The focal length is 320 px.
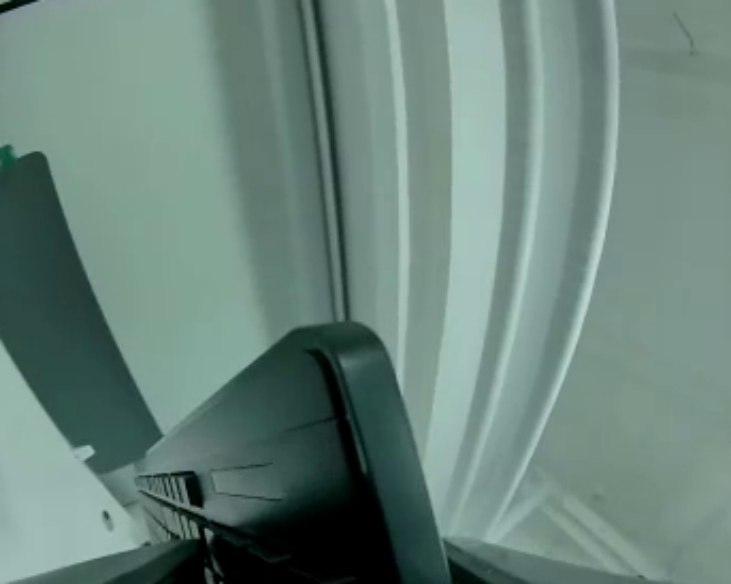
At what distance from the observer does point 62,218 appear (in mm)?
519

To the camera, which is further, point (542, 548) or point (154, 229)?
point (542, 548)

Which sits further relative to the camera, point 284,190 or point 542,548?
point 542,548

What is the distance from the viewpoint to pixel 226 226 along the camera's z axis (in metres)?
1.045

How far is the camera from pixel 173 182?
36.02 inches

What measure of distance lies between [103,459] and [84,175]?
0.842 meters

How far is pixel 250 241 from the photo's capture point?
110.5 cm

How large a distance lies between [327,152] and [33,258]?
3.157 ft

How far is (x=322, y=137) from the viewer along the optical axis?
45.51 inches

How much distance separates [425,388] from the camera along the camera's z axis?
4.562 feet

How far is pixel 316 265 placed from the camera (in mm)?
1285

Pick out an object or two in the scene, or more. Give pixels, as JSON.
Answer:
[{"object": "keyboard", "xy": [316, 548]}]

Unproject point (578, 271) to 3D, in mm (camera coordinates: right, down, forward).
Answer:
(605, -84, 882)

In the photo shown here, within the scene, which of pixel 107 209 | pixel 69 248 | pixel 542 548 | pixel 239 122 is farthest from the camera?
pixel 542 548

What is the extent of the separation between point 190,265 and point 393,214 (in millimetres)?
698

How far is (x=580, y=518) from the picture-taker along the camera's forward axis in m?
1.677

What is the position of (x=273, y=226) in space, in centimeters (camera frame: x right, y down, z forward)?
(-31.8, -24.0, 114.6)

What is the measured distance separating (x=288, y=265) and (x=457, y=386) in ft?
2.857
